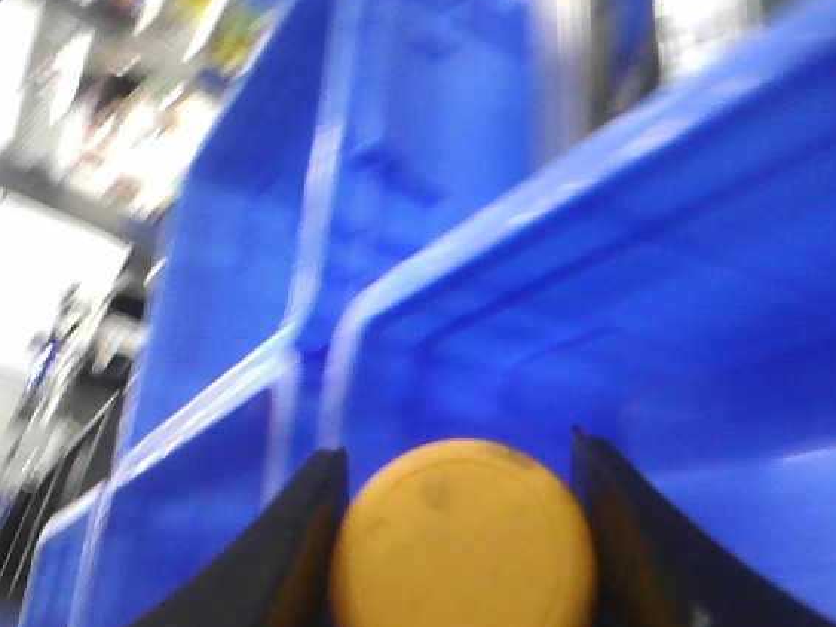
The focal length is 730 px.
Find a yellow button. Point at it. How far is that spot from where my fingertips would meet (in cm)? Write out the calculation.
Where the fingertips would meet: at (464, 498), depth ~ 11.7 cm
Yellow button: at (465, 560), depth ~ 9.7 cm
Forward = object depth - fingertip depth = 9.7 - 11.7 = -2.0 cm
Right of the fingertips ~ 0.0 cm
Down from the fingertips ~ 0.3 cm
Distance = sqrt(forward**2 + right**2 + down**2) = sqrt((-2.0)**2 + 0.0**2 + 0.3**2) = 2.0 cm
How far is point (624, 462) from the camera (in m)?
0.103
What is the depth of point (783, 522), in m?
0.298
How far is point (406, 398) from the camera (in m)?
0.311
